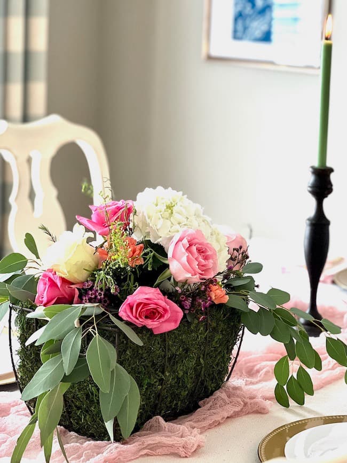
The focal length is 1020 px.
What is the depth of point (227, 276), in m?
1.227
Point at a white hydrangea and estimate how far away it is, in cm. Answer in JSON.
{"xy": [174, 219], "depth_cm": 117.4}
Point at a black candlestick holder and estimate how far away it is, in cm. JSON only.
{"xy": [316, 241], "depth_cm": 155.0}
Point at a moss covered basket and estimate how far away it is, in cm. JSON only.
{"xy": [150, 367], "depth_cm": 114.7}
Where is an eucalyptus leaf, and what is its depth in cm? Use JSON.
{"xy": [129, 409], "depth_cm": 108.3}
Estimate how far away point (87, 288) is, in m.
1.143
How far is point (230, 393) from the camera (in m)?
1.278
